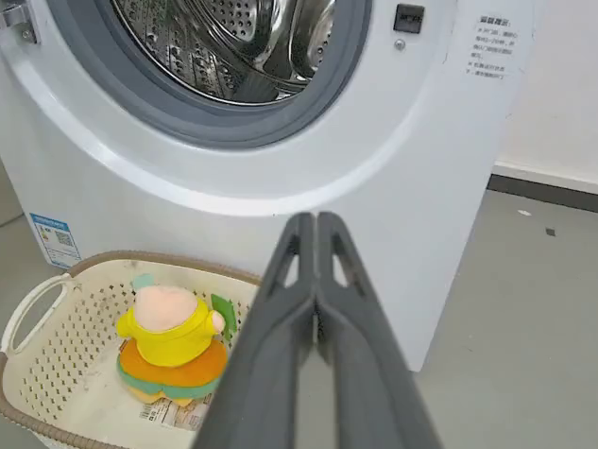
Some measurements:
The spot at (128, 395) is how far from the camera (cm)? Close to 63.3cm.
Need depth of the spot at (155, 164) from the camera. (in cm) 57.2cm, roughly.
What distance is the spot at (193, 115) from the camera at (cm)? Approximately 53.4cm.
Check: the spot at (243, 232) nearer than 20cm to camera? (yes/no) no
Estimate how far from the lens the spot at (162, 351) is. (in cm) Approximately 57.7cm.
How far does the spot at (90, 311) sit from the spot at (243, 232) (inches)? Approximately 9.7in.
